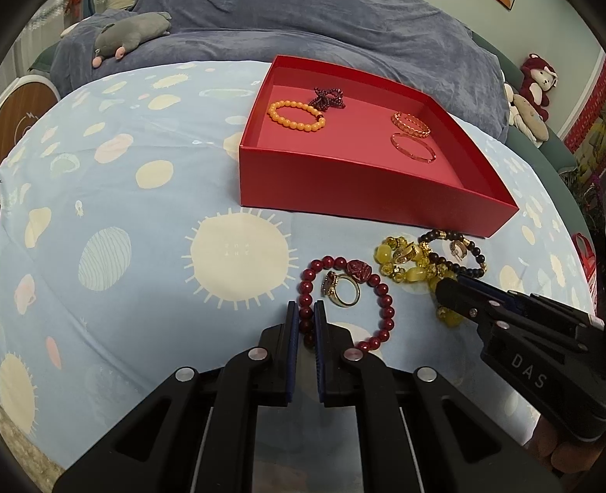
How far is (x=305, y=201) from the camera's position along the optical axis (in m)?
0.152

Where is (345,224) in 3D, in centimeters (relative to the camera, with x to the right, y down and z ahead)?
(3.0, -1.5, 16.5)

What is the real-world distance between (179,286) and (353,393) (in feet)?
0.344

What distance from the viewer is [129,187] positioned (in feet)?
0.486

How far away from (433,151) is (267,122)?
208 millimetres

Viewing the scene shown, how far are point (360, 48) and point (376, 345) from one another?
1218 mm

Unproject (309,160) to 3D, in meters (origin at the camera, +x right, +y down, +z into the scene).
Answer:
(0.004, -0.046, 0.123)

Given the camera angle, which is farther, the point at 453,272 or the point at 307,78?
the point at 307,78

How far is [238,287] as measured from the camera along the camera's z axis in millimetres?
127

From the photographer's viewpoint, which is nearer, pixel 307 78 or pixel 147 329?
pixel 147 329

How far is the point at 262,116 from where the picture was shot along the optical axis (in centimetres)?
19.9

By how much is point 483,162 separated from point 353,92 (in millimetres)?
203

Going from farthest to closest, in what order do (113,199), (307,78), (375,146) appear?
(307,78), (375,146), (113,199)

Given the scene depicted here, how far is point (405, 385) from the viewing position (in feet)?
0.216

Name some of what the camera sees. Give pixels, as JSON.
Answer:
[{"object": "dark red bead bracelet", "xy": [386, 300]}, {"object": "gold ring", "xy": [344, 291]}]

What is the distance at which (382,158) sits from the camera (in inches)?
8.70

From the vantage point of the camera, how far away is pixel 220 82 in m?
0.270

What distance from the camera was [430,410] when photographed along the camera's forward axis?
48mm
